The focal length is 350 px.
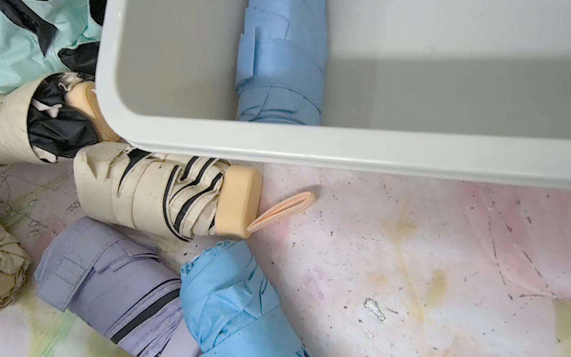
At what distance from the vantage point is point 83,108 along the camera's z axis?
31.6cm

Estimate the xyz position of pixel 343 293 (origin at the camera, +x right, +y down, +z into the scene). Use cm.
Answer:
(4.5, 8.1, 25.6)

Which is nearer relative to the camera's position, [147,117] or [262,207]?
[147,117]

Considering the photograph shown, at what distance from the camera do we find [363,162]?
122 millimetres

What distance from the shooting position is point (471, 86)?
0.809 feet

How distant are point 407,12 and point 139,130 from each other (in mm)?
220

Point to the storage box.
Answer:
(402, 162)

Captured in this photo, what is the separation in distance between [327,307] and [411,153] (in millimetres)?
173

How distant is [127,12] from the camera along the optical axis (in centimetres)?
16.9

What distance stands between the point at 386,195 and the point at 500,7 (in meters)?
0.150

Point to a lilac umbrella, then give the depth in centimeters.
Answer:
[117, 291], 27.8 centimeters

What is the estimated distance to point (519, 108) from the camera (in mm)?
234

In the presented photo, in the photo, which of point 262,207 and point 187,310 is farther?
point 262,207

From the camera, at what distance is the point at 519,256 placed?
0.221 m

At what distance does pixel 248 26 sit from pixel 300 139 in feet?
0.451

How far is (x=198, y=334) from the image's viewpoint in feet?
0.767

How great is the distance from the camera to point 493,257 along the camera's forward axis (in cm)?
22.6

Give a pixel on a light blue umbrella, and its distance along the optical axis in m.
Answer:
(258,355), 0.217 m

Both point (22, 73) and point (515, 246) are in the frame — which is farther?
point (22, 73)

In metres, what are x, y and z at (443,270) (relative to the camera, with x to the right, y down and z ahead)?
(0.112, 0.061, 0.235)
